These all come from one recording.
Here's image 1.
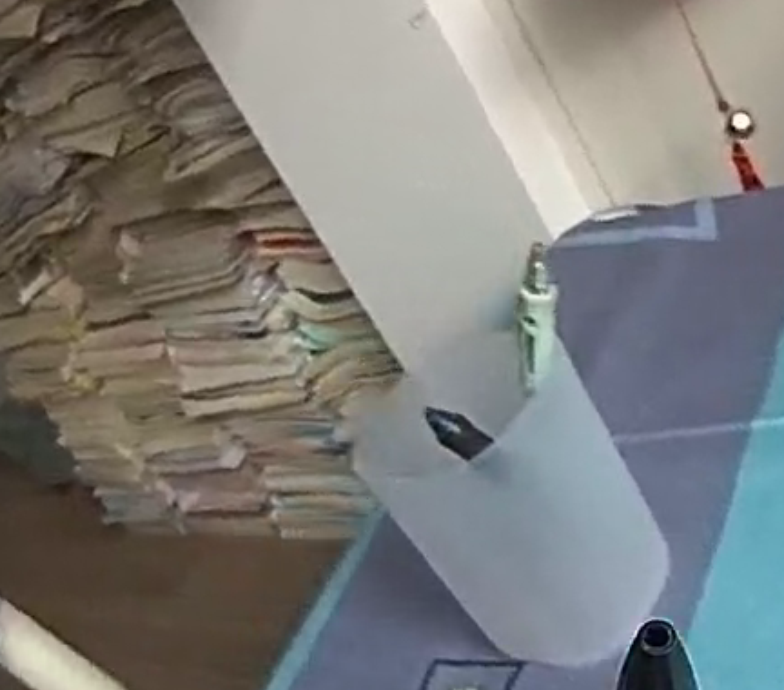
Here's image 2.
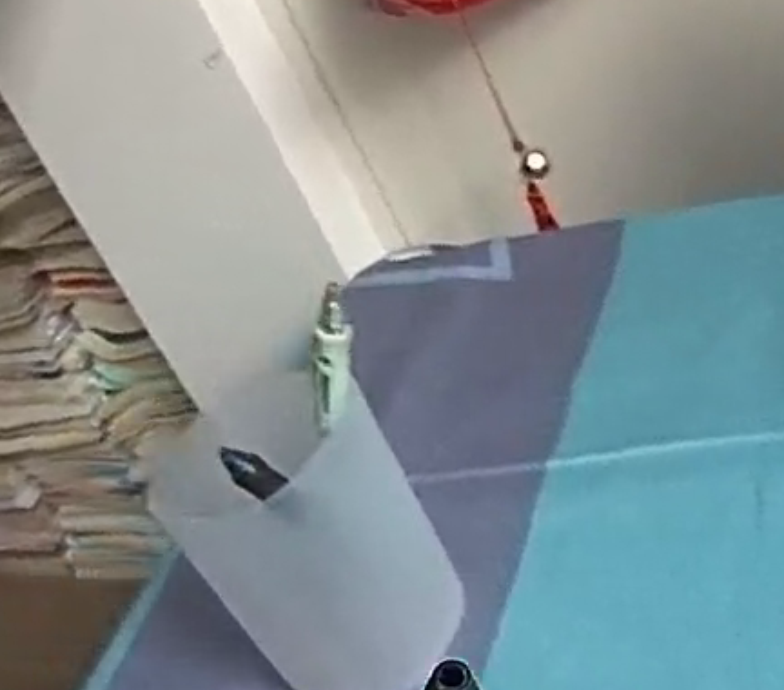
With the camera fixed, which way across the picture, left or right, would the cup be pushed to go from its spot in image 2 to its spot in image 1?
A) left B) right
B

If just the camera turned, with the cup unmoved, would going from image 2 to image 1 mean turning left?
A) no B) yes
B

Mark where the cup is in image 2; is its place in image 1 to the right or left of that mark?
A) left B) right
B

